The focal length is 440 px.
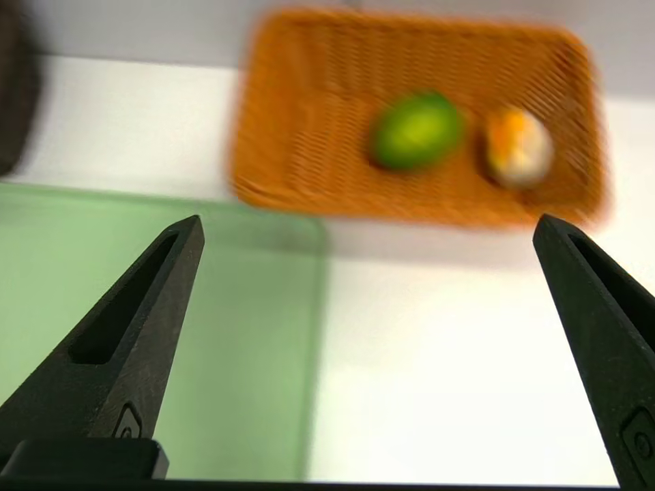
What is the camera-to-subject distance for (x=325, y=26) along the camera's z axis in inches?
15.66

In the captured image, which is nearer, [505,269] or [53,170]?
[505,269]

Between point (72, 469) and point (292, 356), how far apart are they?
0.33 meters

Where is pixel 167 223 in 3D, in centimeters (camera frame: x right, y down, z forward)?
(-15.2, -2.1, 42.1)

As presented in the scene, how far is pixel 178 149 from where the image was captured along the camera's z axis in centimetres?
45.2

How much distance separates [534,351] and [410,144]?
8.20 inches

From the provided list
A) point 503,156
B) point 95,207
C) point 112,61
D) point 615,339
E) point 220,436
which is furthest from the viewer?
point 112,61

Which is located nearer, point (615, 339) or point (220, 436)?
point (615, 339)

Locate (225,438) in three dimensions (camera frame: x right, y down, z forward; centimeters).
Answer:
(-8.2, 15.6, 35.5)

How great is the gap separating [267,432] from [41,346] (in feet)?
0.69

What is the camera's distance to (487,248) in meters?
0.41

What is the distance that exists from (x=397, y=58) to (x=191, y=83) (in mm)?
222

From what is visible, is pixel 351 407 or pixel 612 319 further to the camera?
pixel 351 407

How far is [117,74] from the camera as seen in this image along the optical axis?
48.4cm

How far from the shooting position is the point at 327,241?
41.5cm

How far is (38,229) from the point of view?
0.42 meters

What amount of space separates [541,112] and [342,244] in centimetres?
22.7

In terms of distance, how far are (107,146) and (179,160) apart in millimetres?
78

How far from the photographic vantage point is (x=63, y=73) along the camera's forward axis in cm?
48.4

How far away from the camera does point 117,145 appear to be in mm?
453

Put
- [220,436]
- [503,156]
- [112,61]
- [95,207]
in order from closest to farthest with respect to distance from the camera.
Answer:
1. [220,436]
2. [503,156]
3. [95,207]
4. [112,61]

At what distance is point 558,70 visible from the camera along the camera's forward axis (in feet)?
1.31

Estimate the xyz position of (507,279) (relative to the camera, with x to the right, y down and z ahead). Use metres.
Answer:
(0.164, 0.032, 0.403)
